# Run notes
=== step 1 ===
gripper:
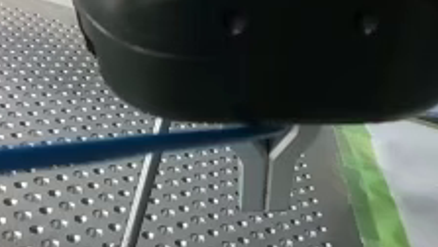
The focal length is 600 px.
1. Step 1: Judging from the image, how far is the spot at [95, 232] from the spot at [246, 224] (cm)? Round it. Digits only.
10
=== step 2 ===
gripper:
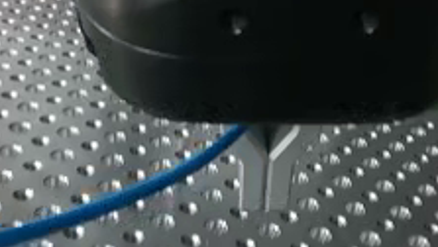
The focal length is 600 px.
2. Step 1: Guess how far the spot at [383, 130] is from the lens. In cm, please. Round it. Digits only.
66
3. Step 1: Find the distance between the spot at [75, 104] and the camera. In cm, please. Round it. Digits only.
48
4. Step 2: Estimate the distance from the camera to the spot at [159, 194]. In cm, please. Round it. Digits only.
23
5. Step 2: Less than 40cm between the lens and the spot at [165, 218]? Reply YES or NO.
YES
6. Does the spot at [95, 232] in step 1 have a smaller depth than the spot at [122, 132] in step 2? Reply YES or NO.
NO
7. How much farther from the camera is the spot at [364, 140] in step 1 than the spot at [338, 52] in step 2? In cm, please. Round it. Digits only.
53
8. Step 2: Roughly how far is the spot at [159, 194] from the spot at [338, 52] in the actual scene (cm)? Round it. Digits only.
16
